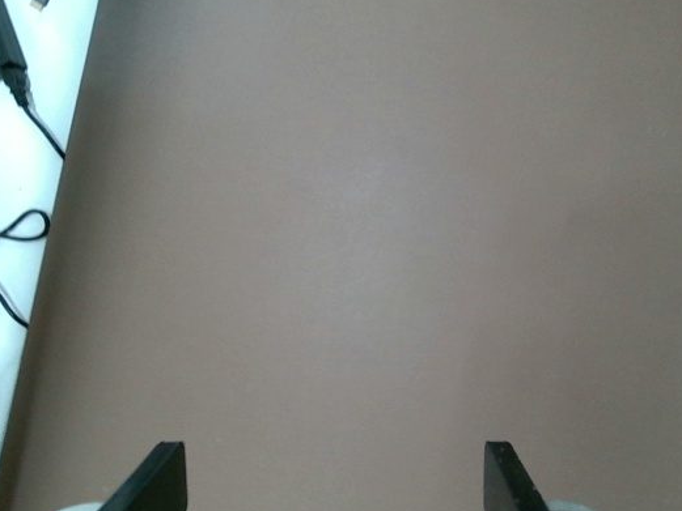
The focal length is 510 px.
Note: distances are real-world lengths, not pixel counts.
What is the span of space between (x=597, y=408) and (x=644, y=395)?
52mm

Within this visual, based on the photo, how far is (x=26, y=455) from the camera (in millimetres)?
679

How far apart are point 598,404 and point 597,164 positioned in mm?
267

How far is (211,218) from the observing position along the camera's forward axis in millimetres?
632

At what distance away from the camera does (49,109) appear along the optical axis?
0.65 m

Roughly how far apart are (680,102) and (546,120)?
0.465 feet

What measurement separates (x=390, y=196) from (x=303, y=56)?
0.658ft

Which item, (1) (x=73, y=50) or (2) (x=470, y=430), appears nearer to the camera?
(2) (x=470, y=430)

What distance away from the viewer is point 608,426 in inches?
21.26

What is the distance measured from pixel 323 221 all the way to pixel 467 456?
0.32 m

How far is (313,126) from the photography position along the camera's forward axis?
608 mm

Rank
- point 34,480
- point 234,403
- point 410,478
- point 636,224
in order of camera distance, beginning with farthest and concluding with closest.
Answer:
1. point 34,480
2. point 234,403
3. point 410,478
4. point 636,224

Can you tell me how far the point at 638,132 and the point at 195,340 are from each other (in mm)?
567

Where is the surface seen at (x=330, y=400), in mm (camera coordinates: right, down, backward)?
(-12, 172, -601)

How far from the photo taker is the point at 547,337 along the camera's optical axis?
55.3cm

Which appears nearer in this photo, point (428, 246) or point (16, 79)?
point (428, 246)

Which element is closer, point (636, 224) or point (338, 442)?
point (636, 224)

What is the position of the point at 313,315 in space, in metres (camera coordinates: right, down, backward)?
(-0.032, 0.072, -0.605)

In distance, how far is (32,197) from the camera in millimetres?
650

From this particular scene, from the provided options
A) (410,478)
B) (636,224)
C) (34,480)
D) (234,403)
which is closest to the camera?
(636,224)

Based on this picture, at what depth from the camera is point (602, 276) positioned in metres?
0.54

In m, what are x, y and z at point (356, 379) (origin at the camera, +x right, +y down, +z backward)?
(0.019, 0.146, -0.595)

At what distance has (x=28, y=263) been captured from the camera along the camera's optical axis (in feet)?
2.14
